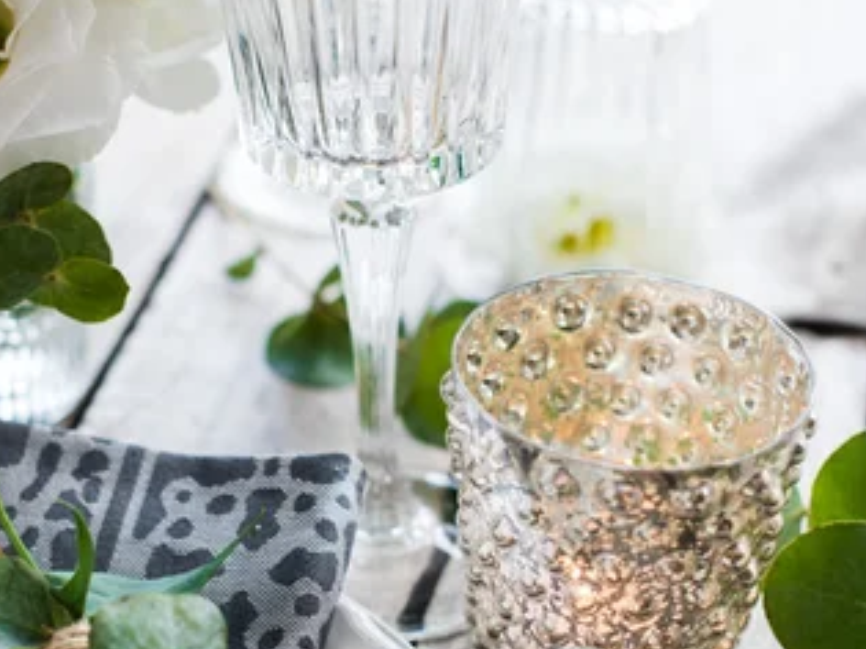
### which one closer to camera, the spot at pixel (504, 202) or the spot at pixel (306, 103)?
spot at pixel (306, 103)

### So how far away from us is the spot at pixel (262, 510) in this picture? (Unit: mm) Number only.
662

### I want to know how far the wine glass stem at (375, 347) is from the camera. (Unit: mm) Number only.
725

